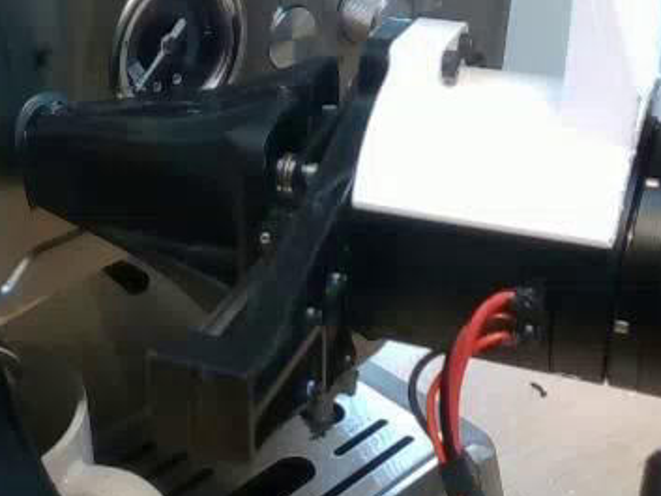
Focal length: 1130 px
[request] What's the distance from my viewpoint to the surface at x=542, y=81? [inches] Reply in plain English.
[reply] The surface at x=542, y=81 appears at a camera distance of 8.8 inches.
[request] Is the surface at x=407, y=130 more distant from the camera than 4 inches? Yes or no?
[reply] yes
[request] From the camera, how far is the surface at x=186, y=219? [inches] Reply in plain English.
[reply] The camera is separated from the surface at x=186, y=219 by 10.0 inches.
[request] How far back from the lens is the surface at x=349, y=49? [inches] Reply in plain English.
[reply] The distance between the lens and the surface at x=349, y=49 is 14.1 inches.
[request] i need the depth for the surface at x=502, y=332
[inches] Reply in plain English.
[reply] The camera sees the surface at x=502, y=332 at a depth of 8.6 inches.
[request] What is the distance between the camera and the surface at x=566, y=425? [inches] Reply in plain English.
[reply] The range from the camera to the surface at x=566, y=425 is 24.0 inches.
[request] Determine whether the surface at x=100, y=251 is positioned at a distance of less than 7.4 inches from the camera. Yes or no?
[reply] no
